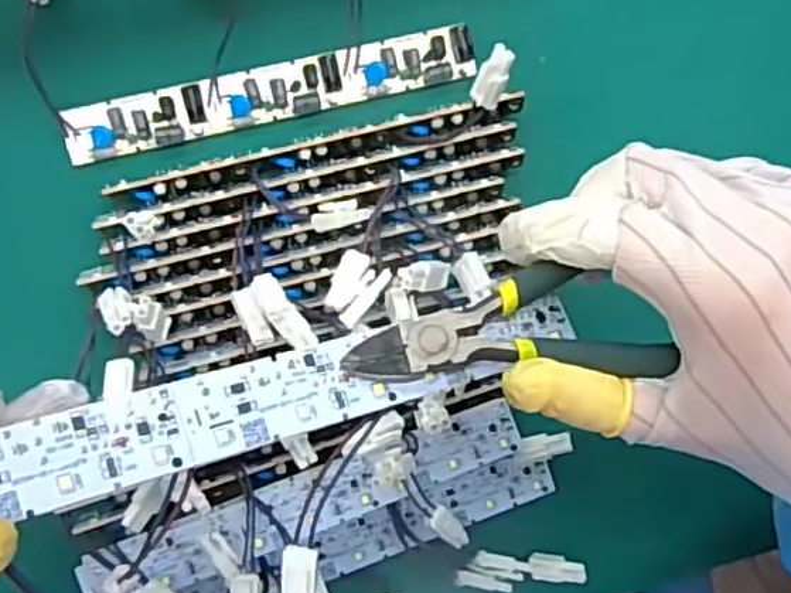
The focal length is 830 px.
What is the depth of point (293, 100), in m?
0.381
